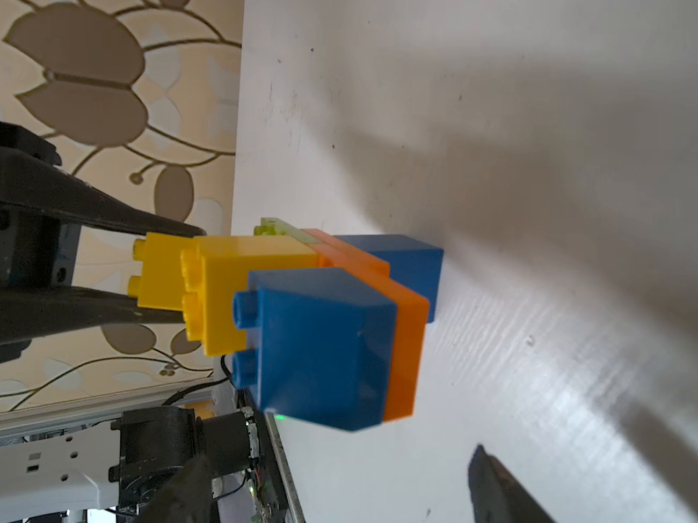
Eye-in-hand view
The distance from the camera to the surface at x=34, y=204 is 15.3 centimeters.
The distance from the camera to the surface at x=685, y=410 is 8.8 centimeters.
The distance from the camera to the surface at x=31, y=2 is 40.2 centimeters.
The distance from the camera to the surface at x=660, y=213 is 9.1 centimeters.
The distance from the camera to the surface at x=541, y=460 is 11.8 centimeters.
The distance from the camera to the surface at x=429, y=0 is 15.0 centimeters.
